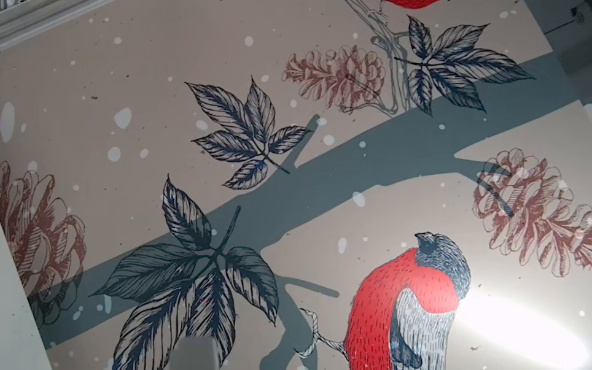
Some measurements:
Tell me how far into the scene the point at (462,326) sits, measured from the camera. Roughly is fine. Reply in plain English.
From where the picture was taken, the point at (462,326) is about 730 millimeters away.
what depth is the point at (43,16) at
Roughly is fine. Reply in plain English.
The point at (43,16) lies at roughly 662 millimeters from the camera.
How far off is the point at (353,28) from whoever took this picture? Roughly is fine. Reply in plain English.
The point at (353,28) lies at roughly 764 millimeters from the camera.
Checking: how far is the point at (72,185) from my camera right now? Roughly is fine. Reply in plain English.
From the lens, the point at (72,185) is about 639 millimeters away.
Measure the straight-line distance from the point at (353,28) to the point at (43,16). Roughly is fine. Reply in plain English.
The distance from the point at (353,28) to the point at (43,16) is 540 millimeters.
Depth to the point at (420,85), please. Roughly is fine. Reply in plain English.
The camera's distance to the point at (420,85) comes out to 764 millimeters.
